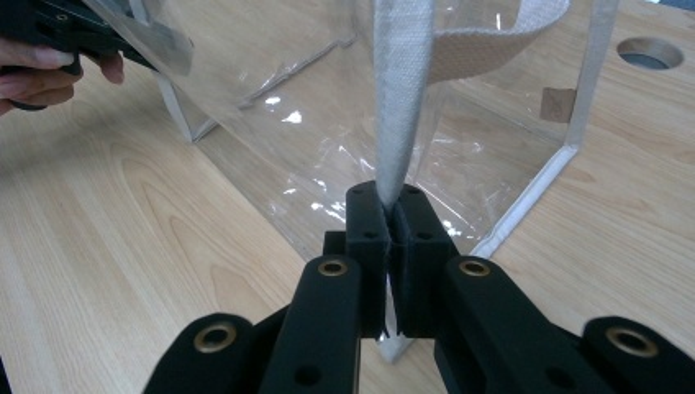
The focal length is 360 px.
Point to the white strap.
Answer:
(402, 99)

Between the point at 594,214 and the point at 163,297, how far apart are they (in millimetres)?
286

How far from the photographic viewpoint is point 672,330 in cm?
18.8

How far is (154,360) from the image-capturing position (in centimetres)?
20.8

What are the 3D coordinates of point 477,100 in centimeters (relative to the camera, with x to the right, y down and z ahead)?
(11.2, -8.3, 30.3)

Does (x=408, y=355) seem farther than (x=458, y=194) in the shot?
No

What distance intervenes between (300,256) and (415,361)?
0.095 m

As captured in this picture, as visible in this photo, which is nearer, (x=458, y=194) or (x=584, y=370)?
(x=584, y=370)

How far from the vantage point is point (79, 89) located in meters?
0.380

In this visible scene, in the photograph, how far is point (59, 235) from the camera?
0.268 meters

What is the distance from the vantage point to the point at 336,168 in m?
0.279

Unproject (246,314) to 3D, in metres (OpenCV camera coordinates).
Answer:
(-0.061, 0.071, 0.218)

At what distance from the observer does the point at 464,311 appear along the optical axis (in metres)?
0.065

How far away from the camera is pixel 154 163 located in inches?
11.88

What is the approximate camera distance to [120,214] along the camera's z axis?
27.4 centimetres

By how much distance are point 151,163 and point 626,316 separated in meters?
0.351

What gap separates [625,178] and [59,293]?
0.396 metres

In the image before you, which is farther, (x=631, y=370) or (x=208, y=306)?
(x=208, y=306)
